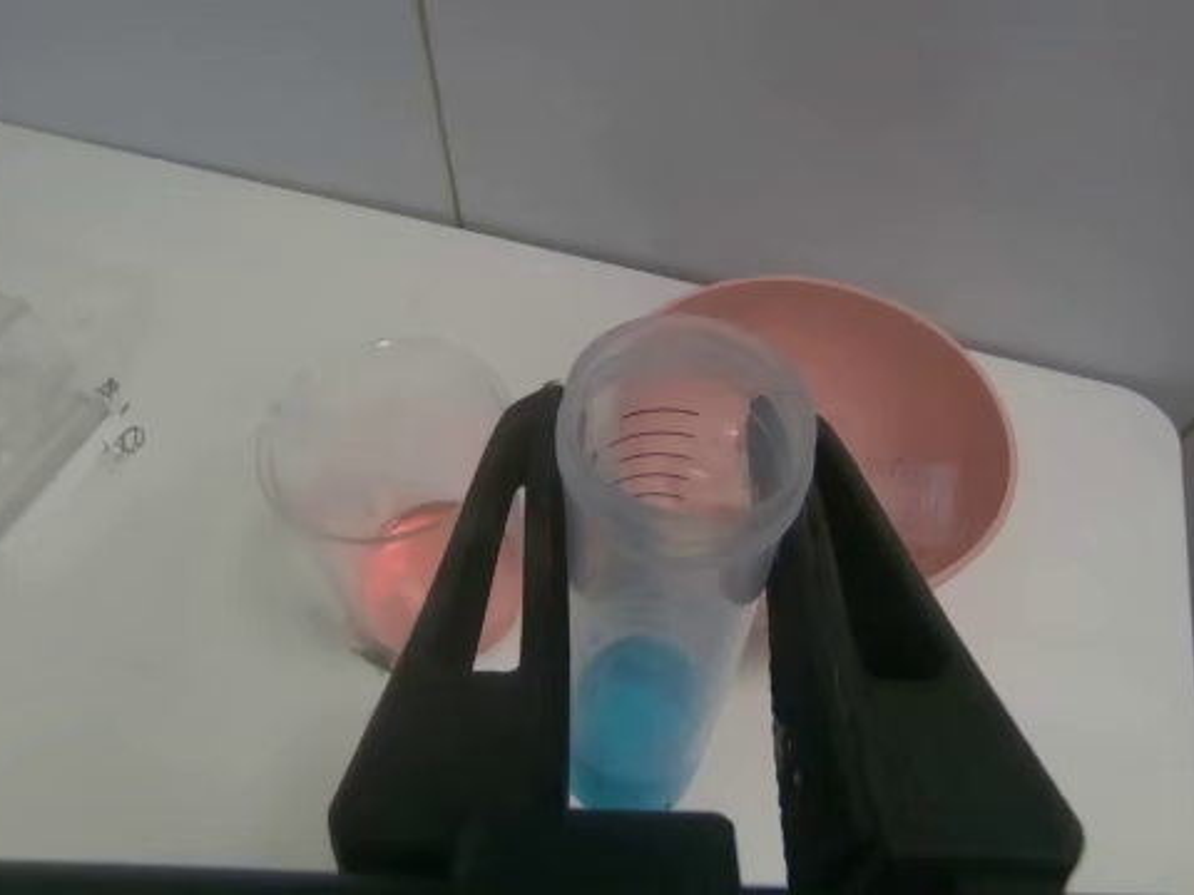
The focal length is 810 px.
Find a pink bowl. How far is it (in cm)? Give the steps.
Position in the image: (906, 399)
Edges: (762, 280), (1002, 522)
Apparent span = sqrt((1002 - 762)^2 + (522 - 280)^2) = 341 px
Physical span ≈ 13.4 cm
Distance = focal length * physical span / apparent span = 810 * 13.4 / 341 = 31.8 cm
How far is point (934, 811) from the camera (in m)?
0.067
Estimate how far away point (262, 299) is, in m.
0.439
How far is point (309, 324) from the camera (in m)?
0.426
